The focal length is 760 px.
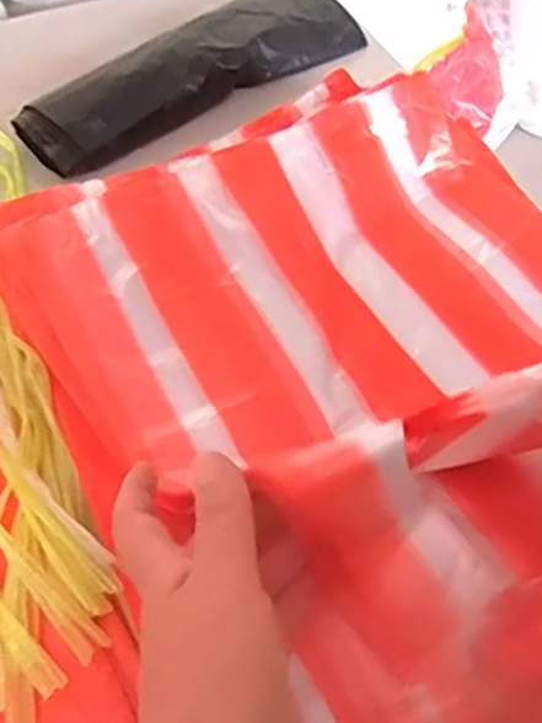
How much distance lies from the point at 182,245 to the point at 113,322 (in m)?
0.06

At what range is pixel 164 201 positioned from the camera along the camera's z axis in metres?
0.48

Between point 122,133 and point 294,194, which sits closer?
point 294,194

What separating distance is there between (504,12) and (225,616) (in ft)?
4.02

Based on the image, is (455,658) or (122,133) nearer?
(455,658)

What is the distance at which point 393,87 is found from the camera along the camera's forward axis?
1.767 feet

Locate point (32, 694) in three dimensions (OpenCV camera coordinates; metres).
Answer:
(-0.122, 0.171, 0.390)

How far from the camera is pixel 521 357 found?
1.515 ft

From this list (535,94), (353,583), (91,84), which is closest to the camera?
(353,583)

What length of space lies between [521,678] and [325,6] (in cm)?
66.5

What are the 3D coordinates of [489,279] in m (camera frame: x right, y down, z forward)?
(0.145, -0.054, 0.495)

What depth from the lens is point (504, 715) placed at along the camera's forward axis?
14.34 inches

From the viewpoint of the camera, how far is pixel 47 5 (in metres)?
0.87

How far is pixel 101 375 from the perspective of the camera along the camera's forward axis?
0.44 m

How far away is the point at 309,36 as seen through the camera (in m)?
0.75

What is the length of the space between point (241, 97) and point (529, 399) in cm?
47.1

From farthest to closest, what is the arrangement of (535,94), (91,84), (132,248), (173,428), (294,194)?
(535,94)
(91,84)
(294,194)
(132,248)
(173,428)

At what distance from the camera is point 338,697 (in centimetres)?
35.1

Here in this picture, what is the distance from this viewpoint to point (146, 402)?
42.8cm

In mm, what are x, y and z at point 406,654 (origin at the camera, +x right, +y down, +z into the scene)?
(65, 141, 357)

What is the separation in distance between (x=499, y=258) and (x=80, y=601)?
1.103ft

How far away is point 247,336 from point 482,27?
965mm

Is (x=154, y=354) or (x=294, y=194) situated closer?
(x=154, y=354)
